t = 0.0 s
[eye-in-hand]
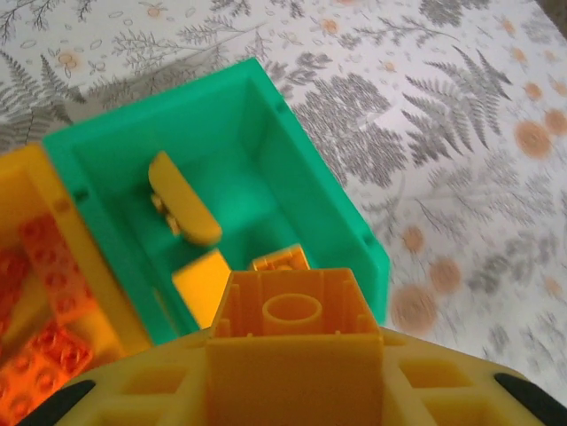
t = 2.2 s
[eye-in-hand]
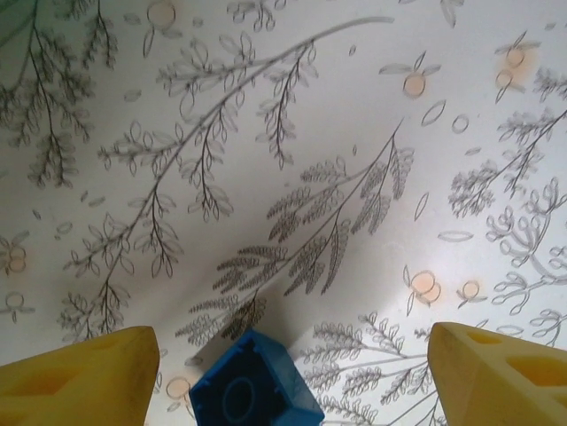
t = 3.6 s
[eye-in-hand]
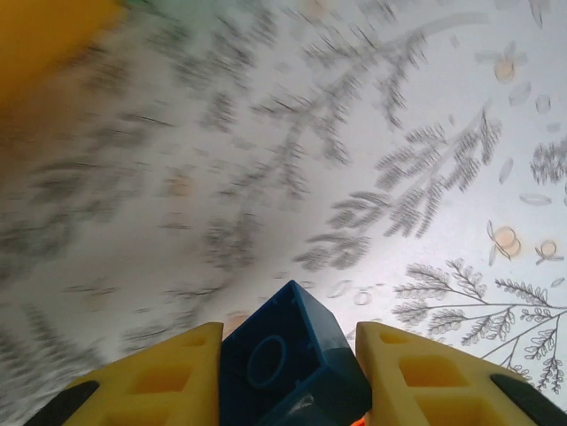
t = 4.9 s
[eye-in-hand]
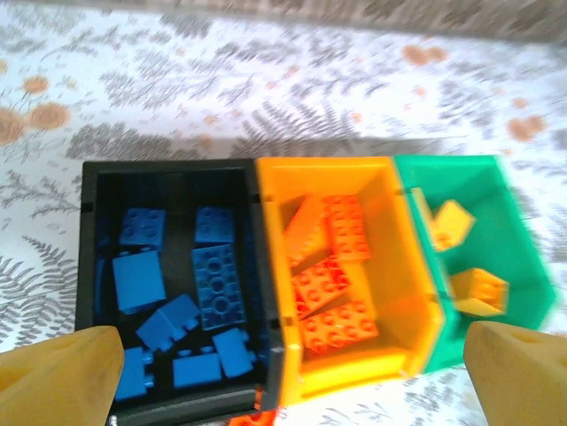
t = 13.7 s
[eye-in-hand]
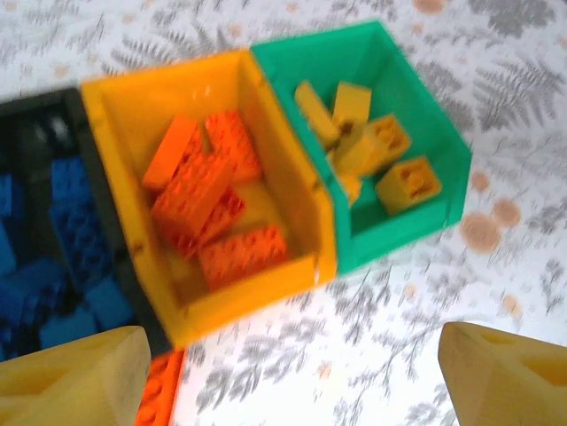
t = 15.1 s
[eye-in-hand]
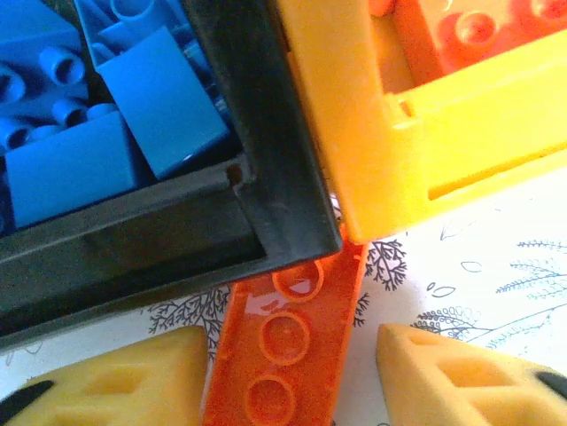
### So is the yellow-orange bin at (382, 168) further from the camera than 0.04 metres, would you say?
yep

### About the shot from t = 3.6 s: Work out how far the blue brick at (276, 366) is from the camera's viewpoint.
0.083 metres

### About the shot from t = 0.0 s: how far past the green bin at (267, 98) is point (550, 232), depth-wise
0.116 metres

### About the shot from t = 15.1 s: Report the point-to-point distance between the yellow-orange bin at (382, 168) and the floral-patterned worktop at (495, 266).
0.059 metres

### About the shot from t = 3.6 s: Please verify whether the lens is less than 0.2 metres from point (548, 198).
yep

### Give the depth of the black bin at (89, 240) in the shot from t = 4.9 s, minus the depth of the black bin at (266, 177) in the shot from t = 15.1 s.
0.158 metres

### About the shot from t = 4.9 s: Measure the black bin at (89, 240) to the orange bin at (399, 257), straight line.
0.229 metres

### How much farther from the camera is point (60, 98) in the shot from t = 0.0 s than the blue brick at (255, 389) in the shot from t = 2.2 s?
0.144 metres

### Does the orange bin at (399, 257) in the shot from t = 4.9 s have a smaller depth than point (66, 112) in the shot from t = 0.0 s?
nope

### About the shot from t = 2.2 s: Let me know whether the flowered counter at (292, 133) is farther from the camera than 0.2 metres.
nope

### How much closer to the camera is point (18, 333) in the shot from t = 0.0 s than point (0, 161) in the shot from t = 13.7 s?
0.038 metres

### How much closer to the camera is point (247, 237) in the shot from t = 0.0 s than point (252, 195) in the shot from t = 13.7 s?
0.047 metres

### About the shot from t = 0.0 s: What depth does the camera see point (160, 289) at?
0.205 metres

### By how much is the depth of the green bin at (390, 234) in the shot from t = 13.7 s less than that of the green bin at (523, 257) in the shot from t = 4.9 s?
0.050 metres

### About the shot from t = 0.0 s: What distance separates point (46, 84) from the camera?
0.248 metres

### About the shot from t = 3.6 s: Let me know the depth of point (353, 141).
0.151 metres

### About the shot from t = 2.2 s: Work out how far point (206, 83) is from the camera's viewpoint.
0.116 metres

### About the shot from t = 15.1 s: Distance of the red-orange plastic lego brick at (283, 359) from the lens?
0.087 metres

